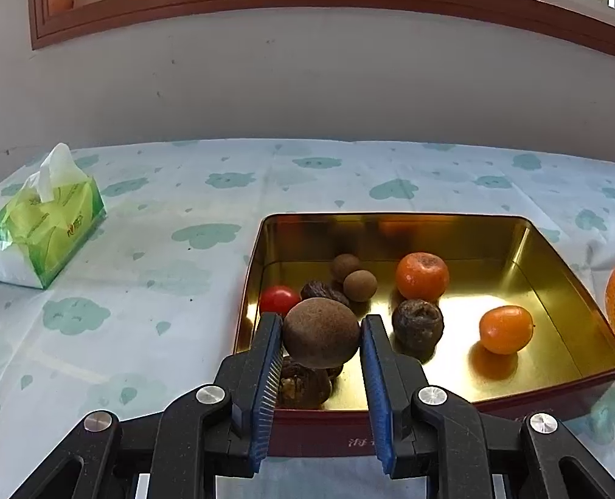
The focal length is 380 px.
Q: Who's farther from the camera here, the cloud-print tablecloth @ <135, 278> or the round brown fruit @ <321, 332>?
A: the cloud-print tablecloth
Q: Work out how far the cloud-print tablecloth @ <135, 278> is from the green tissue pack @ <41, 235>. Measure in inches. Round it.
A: 4in
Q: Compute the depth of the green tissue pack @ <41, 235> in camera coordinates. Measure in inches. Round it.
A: 11in
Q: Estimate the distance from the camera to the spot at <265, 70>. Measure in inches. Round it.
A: 25in
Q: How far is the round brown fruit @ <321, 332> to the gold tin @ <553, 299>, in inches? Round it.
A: 9in
